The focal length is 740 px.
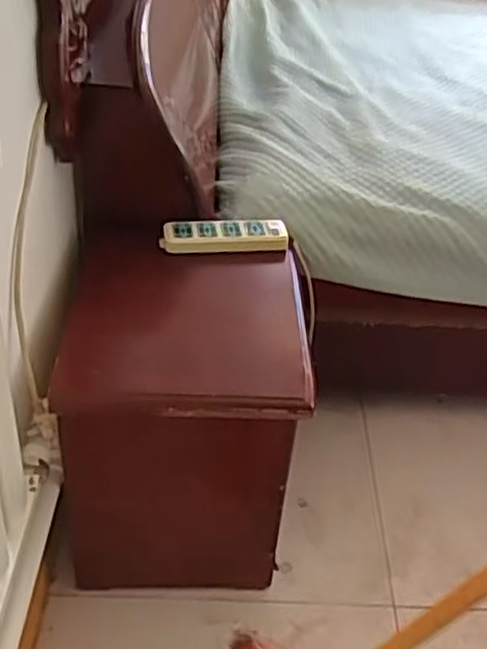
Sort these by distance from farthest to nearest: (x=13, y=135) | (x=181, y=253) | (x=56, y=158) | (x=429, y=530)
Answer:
(x=429, y=530), (x=181, y=253), (x=56, y=158), (x=13, y=135)

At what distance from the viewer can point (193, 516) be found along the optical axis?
1.255 metres

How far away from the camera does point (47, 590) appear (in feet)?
4.417

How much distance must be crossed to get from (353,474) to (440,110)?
965 millimetres

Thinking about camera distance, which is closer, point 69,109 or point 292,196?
point 69,109

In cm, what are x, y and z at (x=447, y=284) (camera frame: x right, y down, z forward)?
(40.3, -7.9, 144.0)

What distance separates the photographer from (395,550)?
1420mm

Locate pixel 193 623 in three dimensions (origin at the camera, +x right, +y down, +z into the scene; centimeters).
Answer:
(-8.4, 51.1, 129.9)

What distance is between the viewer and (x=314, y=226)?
138.4 centimetres

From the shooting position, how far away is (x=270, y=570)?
134.0cm

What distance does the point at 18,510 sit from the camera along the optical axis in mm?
973

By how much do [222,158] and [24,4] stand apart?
677mm

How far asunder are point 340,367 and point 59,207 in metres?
0.673

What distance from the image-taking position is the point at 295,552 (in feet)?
4.562

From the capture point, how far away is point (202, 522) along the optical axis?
1266mm

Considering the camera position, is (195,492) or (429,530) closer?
(195,492)

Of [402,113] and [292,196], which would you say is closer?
[292,196]

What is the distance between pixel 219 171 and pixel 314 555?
79.1 cm

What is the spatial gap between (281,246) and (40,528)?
2.008 ft

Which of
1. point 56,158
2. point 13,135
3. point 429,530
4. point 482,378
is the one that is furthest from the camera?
point 482,378

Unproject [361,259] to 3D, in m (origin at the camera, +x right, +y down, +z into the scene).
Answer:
(0.229, -0.126, 1.420)

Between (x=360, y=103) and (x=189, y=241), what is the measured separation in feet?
2.448

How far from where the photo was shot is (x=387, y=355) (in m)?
1.551
